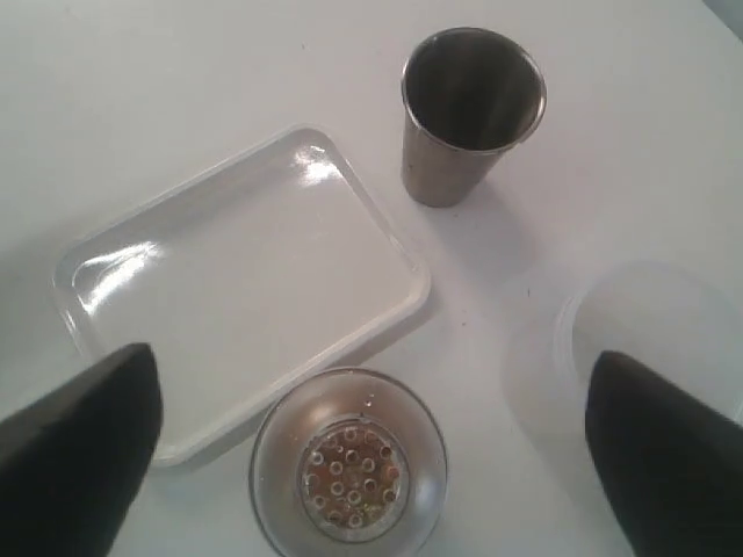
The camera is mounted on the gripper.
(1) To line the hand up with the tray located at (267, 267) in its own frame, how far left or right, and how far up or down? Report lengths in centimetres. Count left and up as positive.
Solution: [+7.5, -8.7]
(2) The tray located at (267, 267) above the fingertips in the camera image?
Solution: yes
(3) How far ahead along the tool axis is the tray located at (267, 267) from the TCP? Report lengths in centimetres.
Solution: 30.1
